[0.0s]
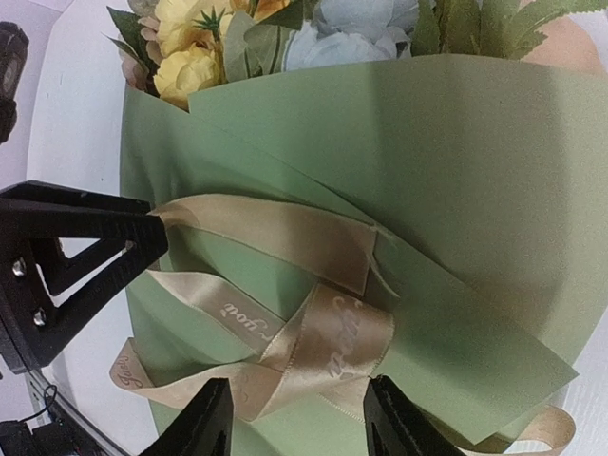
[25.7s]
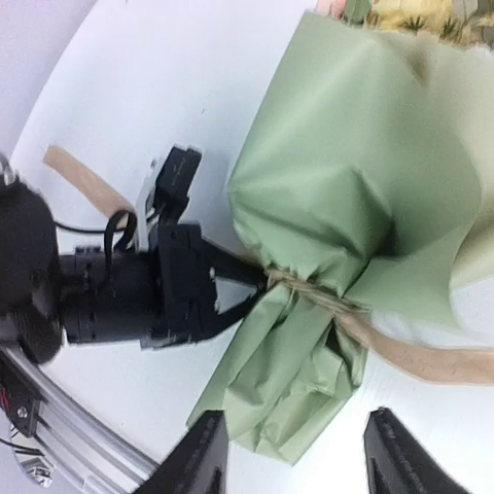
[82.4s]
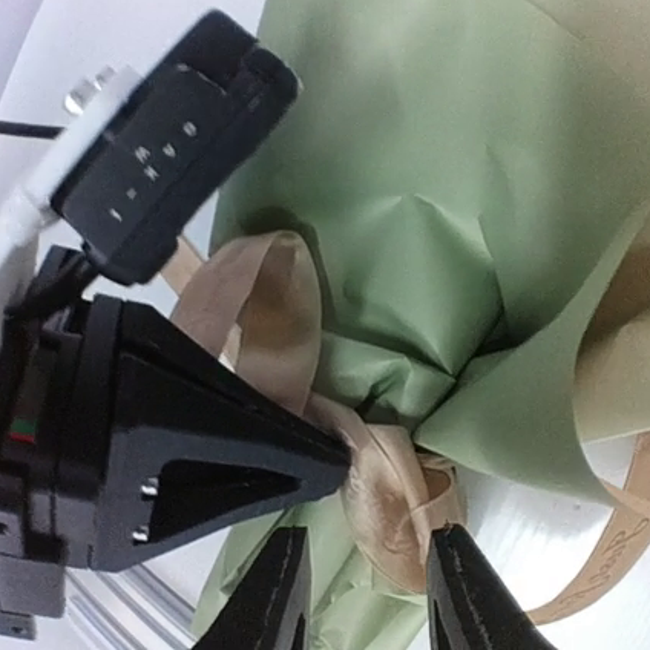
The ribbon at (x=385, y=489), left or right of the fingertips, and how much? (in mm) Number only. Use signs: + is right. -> +4
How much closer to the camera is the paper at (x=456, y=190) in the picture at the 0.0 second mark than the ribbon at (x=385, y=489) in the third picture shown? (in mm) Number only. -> 75
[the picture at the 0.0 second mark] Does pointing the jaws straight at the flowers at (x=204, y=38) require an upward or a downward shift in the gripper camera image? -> up
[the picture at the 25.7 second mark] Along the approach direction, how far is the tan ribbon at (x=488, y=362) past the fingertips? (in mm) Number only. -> 102
